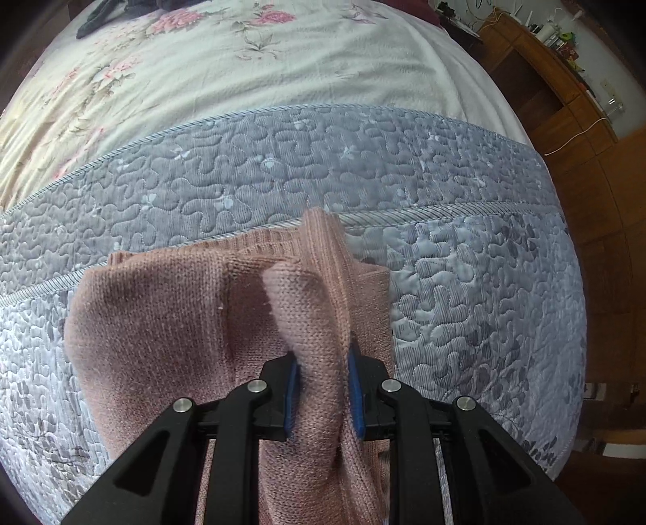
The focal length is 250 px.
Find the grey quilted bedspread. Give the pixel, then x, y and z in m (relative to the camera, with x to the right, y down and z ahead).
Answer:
(464, 307), at (0.141, 0.032, 0.215)

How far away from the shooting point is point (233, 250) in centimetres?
19.7

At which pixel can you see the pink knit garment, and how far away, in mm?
[170, 323], 112 mm

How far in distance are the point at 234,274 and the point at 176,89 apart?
33.0cm

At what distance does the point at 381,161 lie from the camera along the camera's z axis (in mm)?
241

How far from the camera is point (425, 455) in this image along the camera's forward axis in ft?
0.15

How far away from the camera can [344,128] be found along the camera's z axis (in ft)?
0.80

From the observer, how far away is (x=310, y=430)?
0.09 m

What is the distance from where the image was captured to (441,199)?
0.798 ft

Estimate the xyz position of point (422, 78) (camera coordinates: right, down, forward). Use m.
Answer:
(0.171, -0.339, 0.302)

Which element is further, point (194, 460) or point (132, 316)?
point (132, 316)

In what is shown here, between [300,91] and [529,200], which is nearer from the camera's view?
[300,91]

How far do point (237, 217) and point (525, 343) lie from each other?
1.188 ft

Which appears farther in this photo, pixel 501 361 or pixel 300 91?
pixel 300 91

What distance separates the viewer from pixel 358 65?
0.28 meters

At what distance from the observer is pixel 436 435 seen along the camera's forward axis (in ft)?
0.20

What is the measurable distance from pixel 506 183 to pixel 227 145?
377 mm

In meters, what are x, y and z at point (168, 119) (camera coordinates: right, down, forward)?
(-0.195, -0.196, 0.222)
